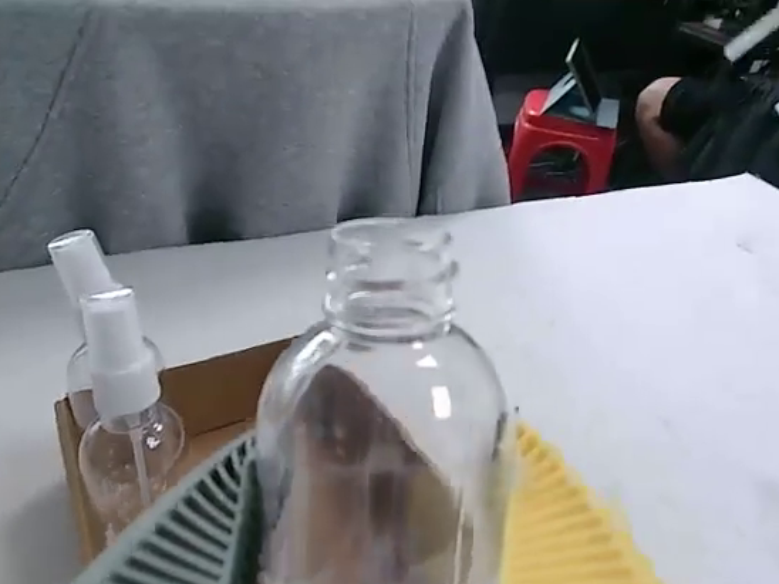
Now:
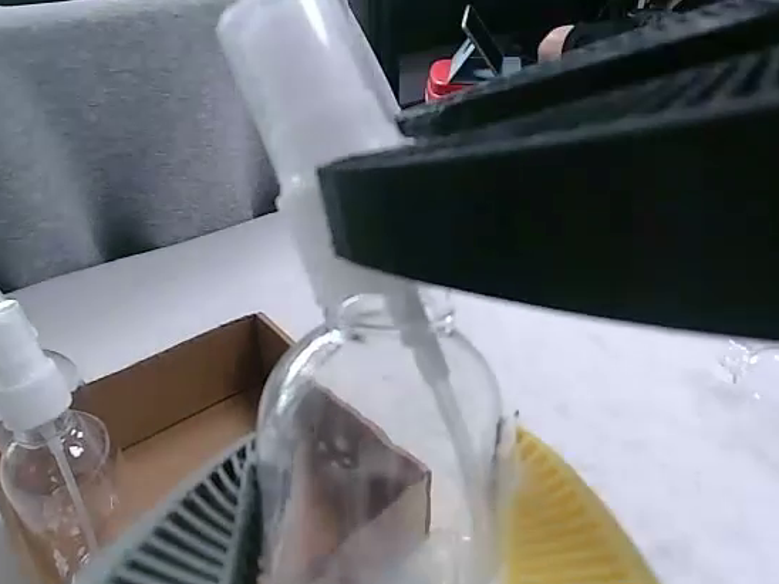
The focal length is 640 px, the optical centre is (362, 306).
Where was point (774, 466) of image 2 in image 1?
out of view
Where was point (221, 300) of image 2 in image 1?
[297, 300]
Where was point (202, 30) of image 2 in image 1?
[330, 36]
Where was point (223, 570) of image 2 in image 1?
on the gripper
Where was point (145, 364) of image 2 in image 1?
[222, 355]
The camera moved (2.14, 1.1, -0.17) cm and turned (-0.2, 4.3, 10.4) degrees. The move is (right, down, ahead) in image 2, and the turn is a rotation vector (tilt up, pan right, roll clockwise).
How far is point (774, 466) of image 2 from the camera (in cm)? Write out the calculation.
Match in image 1: out of view, so can't triangulate
Estimated depth ~ 31.3 cm
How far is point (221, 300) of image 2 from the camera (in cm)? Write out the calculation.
Match in image 1: (297, 300)
Lens distortion: small
Corrected for the turn = (297, 300) rotated by (0.2, -4.3, -10.4) degrees = (248, 314)
Shift in x = 248 - 221 = 27 px
Pixels from centre = 248 - 362 = -114 px
Depth = (focal length * move right - pixels from centre * move ahead) / shift = (640 * 2.14 - (-114) * (-0.17)) / 27 = (1369.6 - 19.38) / 27 = 1350.22 / 27 = 50.0 cm
